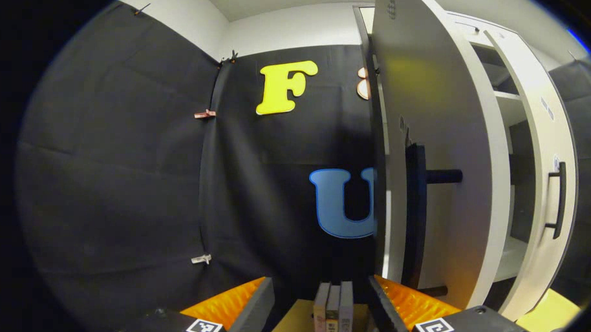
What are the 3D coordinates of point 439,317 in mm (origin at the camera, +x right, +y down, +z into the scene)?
(67, 83, 55)

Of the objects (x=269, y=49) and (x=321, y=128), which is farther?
(x=269, y=49)

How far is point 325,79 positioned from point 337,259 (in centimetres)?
90.9

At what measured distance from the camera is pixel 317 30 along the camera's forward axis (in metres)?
0.97

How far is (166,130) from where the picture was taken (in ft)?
2.19

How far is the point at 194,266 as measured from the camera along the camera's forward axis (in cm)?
69.8

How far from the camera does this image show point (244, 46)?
3.398 ft

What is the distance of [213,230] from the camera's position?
2.667 ft

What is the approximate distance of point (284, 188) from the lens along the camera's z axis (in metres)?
0.84

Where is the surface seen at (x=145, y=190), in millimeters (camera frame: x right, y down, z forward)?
(-516, 80, 564)

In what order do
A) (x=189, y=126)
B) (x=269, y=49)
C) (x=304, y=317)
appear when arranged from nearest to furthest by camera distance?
(x=304, y=317) < (x=189, y=126) < (x=269, y=49)

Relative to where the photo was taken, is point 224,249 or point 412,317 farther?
point 224,249

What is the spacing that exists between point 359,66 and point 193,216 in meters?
1.06

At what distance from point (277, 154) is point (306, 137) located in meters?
0.14

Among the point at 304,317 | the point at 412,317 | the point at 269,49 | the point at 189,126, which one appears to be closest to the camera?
the point at 412,317

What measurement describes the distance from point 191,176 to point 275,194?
14.57 inches

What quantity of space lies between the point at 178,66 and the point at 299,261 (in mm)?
1088

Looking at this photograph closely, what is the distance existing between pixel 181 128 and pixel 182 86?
0.22 m

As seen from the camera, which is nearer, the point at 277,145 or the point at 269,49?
the point at 277,145

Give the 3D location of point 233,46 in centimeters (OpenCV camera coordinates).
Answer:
(-41.0, -85.4, 105.3)

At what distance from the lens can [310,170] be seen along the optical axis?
82.9 cm

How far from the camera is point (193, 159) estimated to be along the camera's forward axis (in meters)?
0.80

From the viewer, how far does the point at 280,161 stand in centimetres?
85.6
